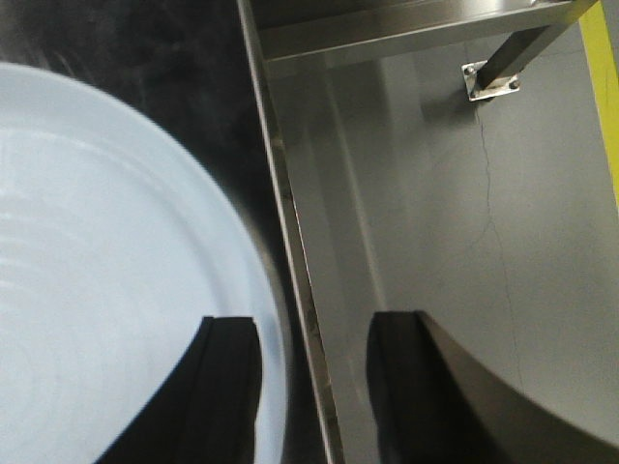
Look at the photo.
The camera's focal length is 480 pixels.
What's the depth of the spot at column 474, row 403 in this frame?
3.0 in.
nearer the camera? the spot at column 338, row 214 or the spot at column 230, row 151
The spot at column 230, row 151.
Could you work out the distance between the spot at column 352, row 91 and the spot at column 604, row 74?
20.1 in.
